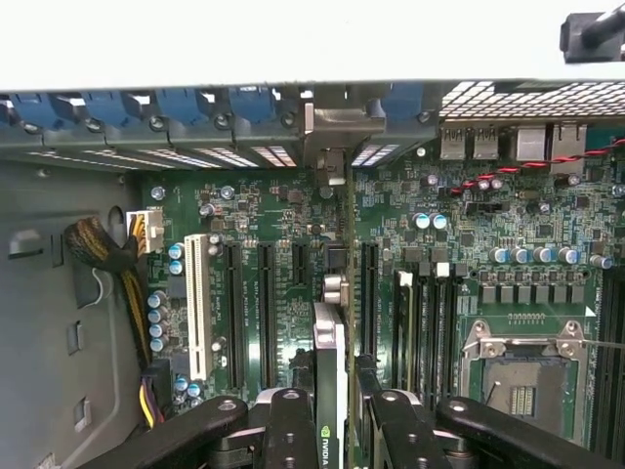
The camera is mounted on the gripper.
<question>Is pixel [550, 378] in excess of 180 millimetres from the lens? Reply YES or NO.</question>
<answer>YES.</answer>
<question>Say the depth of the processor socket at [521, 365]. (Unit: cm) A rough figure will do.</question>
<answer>23 centimetres.</answer>
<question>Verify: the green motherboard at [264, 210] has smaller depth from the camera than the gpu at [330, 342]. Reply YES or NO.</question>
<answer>NO.</answer>
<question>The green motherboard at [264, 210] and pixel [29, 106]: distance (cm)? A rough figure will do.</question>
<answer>14 centimetres.</answer>
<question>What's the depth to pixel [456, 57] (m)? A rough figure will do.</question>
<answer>0.07 metres.</answer>
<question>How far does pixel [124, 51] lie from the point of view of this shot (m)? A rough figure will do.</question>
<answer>0.08 metres.</answer>
